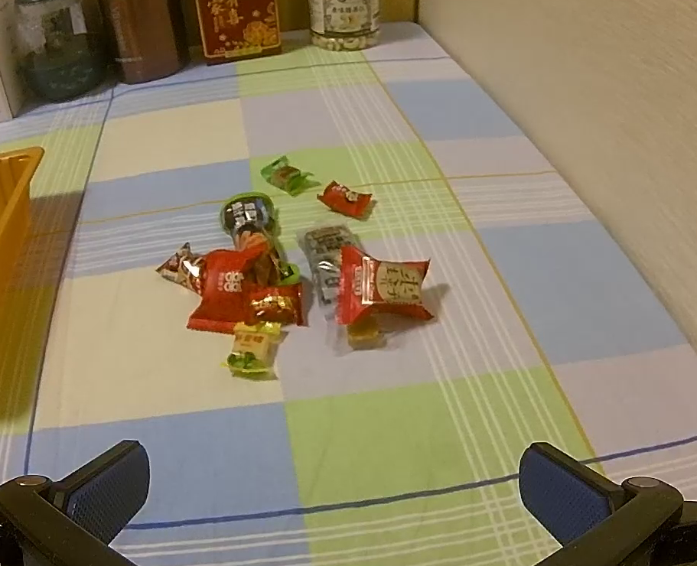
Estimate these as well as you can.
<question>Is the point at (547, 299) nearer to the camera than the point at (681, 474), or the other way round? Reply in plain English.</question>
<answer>Going with the point at (681, 474).</answer>
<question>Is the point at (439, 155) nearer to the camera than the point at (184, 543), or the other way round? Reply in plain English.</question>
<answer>Going with the point at (184, 543).</answer>
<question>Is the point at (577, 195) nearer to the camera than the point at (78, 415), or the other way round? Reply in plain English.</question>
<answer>Going with the point at (78, 415).</answer>
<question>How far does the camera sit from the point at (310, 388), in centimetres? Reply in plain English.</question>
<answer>It's about 35.4 cm away.</answer>
